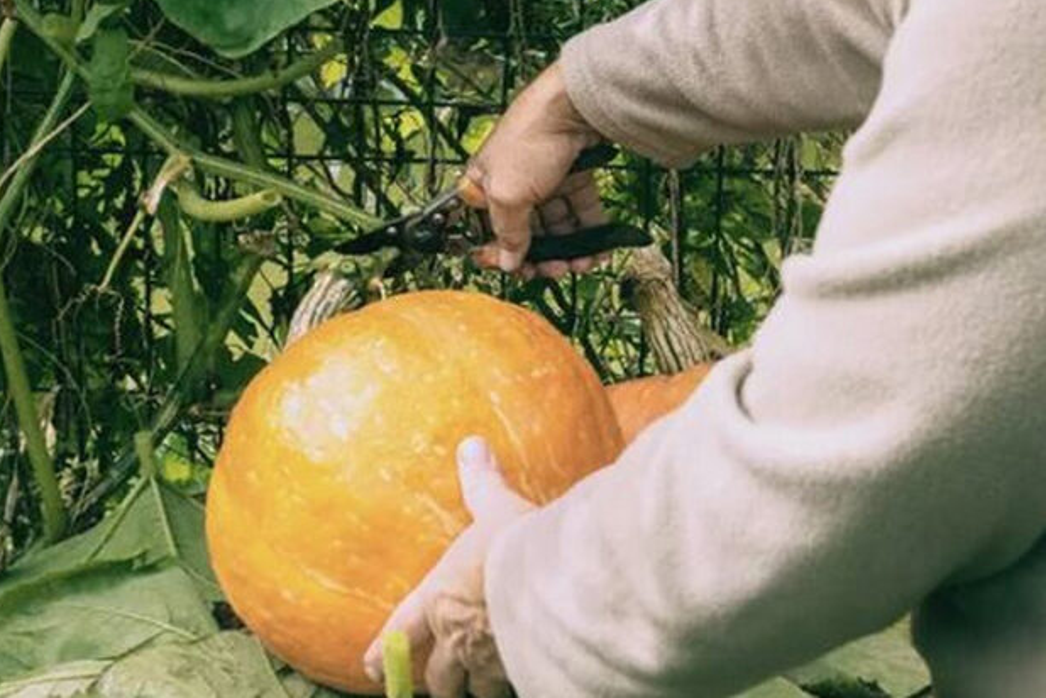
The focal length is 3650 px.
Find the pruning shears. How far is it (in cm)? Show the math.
Position in the image: (474, 229)
Edges: (335, 249), (640, 229)
Size in the image = sqrt((640 - 335)**2 + (249 - 229)**2) = 306 px
Physical size ~ 20.0 cm
Depth = focal length * physical size / size in the image = 3650 * 20.0 / 306 = 238.6 cm
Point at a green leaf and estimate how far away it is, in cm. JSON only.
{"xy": [31, 571], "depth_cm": 251.9}
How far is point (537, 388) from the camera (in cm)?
225.7
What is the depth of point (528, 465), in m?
2.23
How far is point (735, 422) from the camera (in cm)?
175.7
